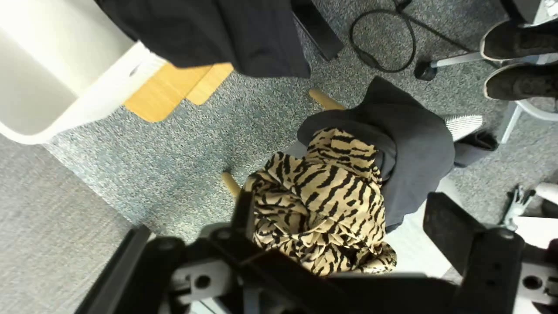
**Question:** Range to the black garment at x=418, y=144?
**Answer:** about 32.3 centimeters

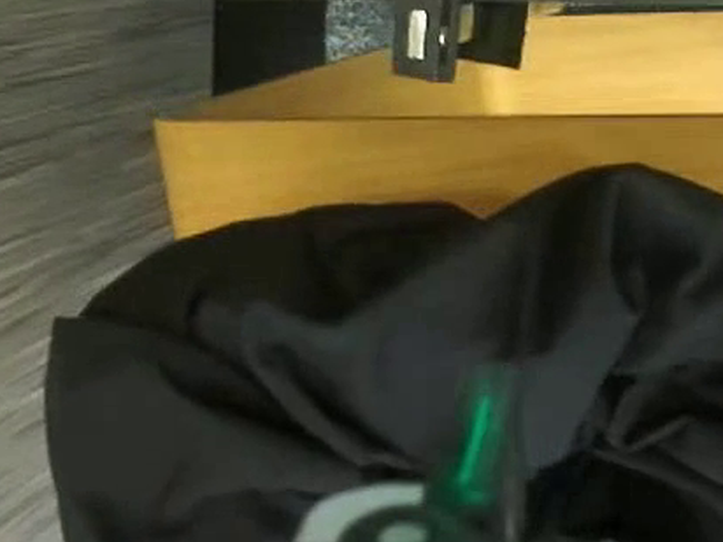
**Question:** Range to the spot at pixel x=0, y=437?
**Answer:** about 97.9 centimeters

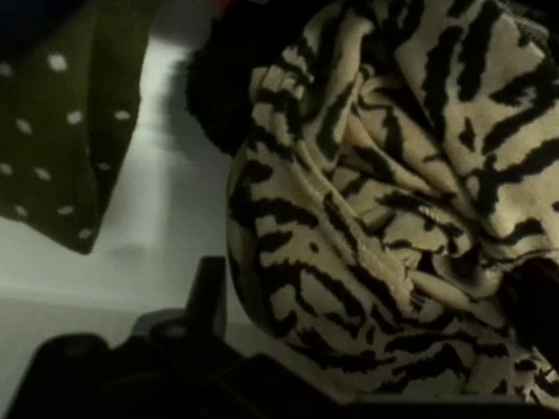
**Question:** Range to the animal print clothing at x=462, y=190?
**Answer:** about 13.8 centimeters

